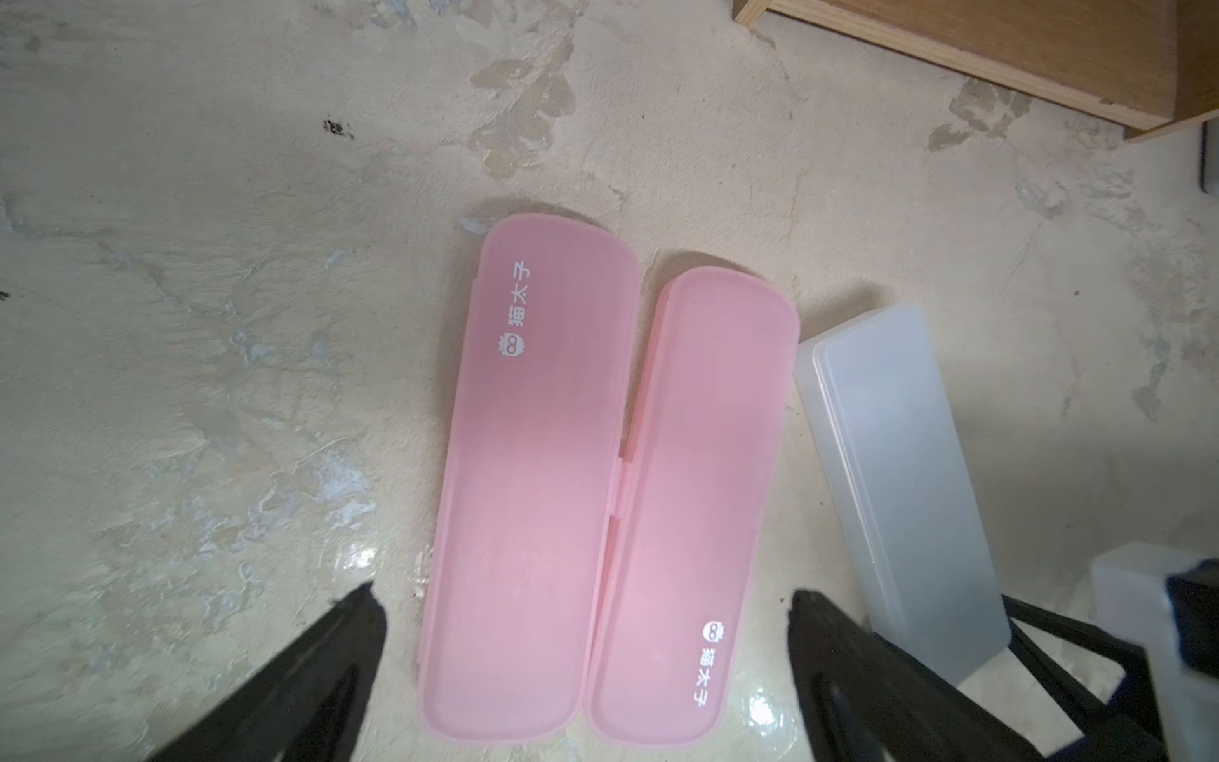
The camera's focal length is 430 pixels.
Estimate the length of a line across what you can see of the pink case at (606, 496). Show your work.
Actual size ≈ 15.3 cm
Edges: (446, 468), (760, 524)
Apparent size = √((760 - 446)² + (524 - 468)²) = 319 px
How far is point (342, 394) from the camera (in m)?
0.185
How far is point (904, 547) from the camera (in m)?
0.237
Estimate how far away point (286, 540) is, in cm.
17.9
